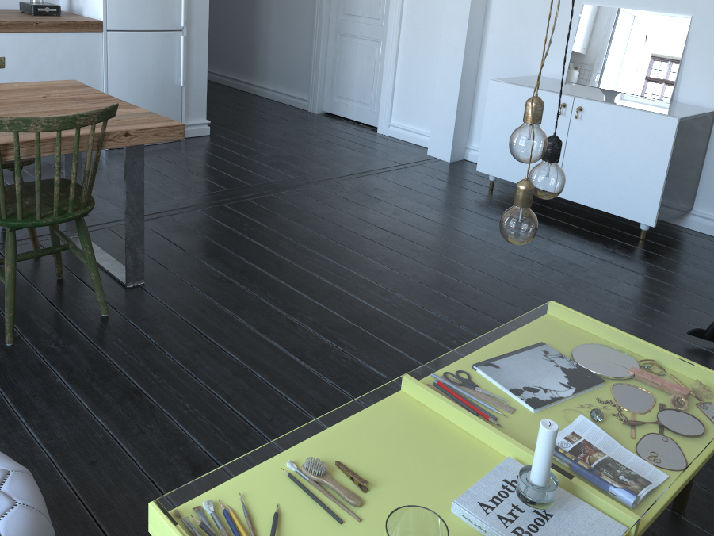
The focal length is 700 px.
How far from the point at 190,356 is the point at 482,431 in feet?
25.1

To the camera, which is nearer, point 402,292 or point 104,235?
point 402,292

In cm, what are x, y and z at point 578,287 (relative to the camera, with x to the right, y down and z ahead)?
(104, 9, 335)

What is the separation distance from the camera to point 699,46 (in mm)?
3971

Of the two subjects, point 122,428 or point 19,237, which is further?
point 19,237

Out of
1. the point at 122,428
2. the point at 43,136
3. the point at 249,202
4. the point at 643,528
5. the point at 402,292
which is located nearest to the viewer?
the point at 643,528

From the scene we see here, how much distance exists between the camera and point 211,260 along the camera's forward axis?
3.25m

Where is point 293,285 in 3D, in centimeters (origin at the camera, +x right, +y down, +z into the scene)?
(-28, 8, 309)

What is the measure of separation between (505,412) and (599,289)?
644 cm

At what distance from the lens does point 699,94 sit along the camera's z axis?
159 inches

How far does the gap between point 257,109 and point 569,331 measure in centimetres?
487

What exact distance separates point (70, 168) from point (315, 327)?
1409 mm

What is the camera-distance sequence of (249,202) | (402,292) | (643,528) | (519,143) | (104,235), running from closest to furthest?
(519,143), (643,528), (402,292), (104,235), (249,202)

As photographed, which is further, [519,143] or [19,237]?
[19,237]

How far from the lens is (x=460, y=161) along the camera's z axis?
5.29 m

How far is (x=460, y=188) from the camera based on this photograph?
4.64 m

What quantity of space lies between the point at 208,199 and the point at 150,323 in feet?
4.72

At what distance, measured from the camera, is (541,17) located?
4.61 m

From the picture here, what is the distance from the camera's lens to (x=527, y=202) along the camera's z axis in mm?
1345

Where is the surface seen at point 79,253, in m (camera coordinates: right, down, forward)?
(-1.07, -0.06, 2.68)

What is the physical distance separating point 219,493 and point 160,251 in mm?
6590

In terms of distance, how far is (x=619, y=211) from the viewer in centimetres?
400

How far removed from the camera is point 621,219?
171 inches
